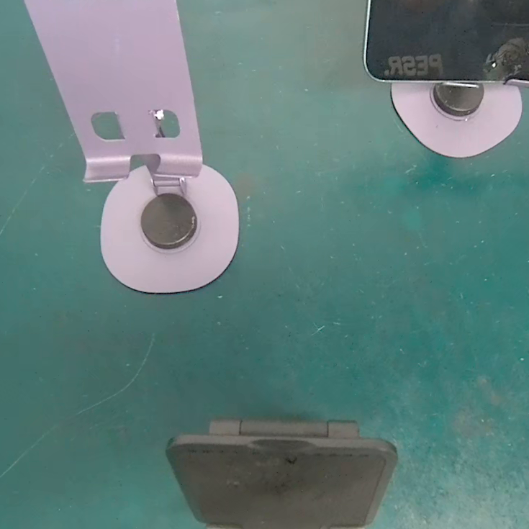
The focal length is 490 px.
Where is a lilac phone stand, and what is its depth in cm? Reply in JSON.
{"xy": [109, 32], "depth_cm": 20.1}
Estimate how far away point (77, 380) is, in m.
0.273
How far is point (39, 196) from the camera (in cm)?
30.3
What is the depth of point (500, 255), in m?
0.298
